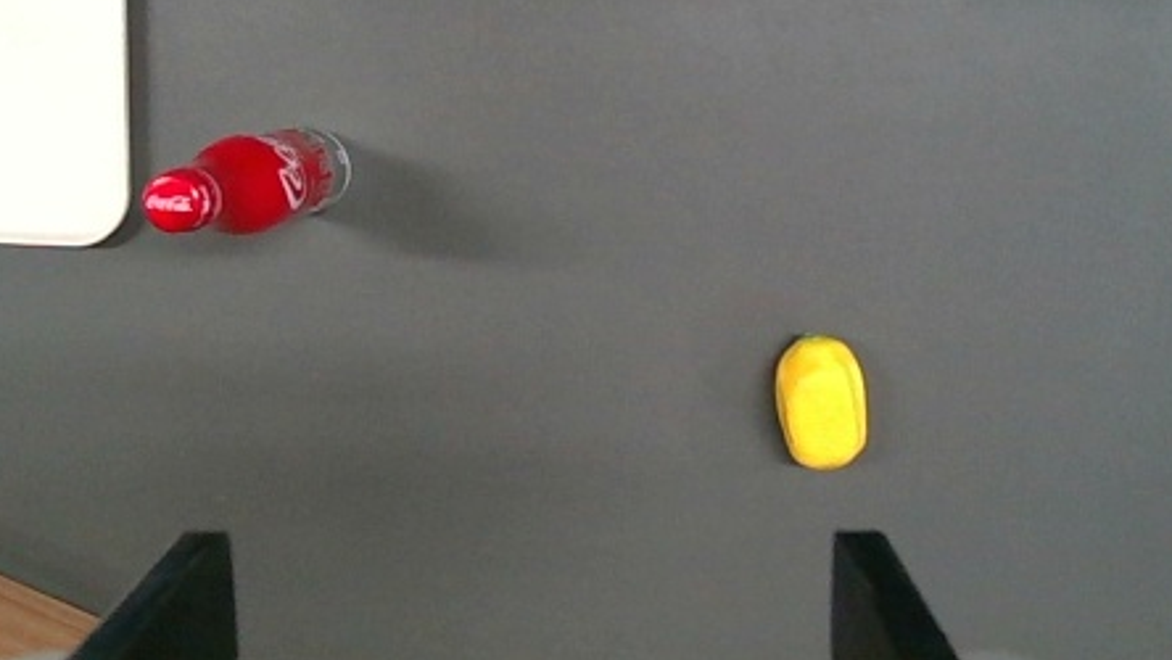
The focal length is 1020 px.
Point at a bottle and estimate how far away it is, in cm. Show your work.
Location: (246, 186)
Edge pixels: (240, 135), (253, 234)
Size in pixels = √((253 − 240)² + (234 − 135)²) = 100 px
Physical size ≈ 5.2 cm
Distance from the camera = focal length × physical size ÷ size in pixels = 1020 × 5.2 ÷ 100 = 53.0 cm
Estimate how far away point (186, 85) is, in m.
0.62
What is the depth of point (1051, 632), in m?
0.64
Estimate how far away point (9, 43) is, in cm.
62.3
